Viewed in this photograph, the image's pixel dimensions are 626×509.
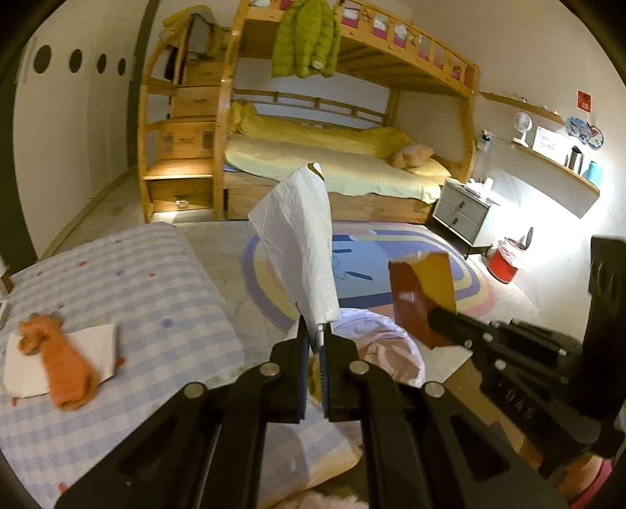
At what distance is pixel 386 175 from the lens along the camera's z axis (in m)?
1.51

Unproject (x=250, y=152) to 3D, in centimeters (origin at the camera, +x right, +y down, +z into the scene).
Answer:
(-32.2, -58.8, 114.5)

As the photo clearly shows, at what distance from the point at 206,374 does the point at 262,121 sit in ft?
7.34

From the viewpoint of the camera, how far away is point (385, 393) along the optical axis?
0.06m

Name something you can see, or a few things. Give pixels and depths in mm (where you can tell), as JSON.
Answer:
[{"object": "trash bag", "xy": [383, 352], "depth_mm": 508}, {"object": "paper sheet", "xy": [301, 239]}]

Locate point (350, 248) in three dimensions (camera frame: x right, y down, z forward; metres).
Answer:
(0.202, -0.086, 1.265)

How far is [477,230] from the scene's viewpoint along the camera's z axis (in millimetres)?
1331

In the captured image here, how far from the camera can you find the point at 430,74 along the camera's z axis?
1.23m

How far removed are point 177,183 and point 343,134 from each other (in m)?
1.81

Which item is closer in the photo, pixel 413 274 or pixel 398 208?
pixel 413 274

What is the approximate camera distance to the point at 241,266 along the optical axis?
1.00m

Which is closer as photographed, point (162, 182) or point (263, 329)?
point (263, 329)

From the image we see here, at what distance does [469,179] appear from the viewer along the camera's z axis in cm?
158.1

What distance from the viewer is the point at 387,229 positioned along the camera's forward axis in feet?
5.10

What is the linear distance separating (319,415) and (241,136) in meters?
1.95

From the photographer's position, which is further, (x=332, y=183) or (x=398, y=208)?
(x=398, y=208)

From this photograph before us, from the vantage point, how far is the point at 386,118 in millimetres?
2509

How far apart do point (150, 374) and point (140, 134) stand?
1248mm
